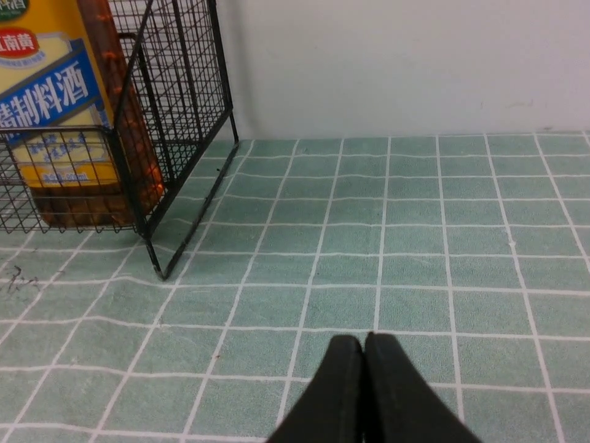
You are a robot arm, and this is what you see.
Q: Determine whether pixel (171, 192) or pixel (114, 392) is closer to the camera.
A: Pixel (114, 392)
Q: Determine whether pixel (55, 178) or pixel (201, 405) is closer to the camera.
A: Pixel (201, 405)
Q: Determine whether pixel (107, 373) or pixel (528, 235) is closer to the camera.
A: Pixel (107, 373)
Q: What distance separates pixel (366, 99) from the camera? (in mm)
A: Around 556 millimetres
